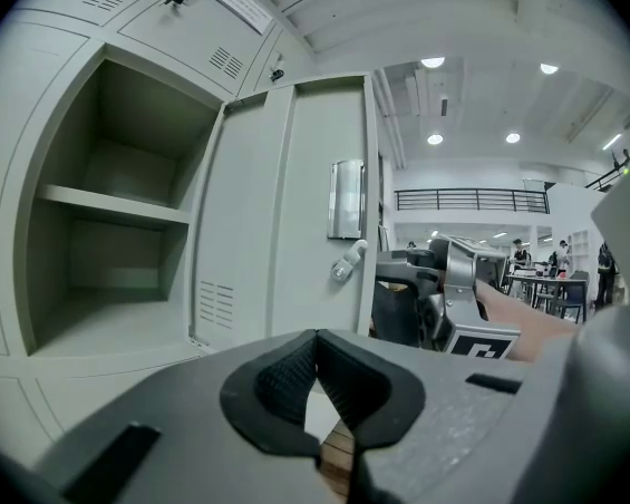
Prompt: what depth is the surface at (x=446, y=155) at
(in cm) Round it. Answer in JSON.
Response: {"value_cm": 474}

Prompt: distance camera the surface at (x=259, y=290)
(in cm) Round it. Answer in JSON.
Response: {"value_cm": 20}

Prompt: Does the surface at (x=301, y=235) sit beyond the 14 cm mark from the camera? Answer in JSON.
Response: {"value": true}

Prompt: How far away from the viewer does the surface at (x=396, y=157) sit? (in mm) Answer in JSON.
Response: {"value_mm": 5503}

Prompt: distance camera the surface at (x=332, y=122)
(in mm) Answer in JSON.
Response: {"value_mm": 201}

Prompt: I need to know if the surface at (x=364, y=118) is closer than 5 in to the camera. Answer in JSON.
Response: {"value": false}

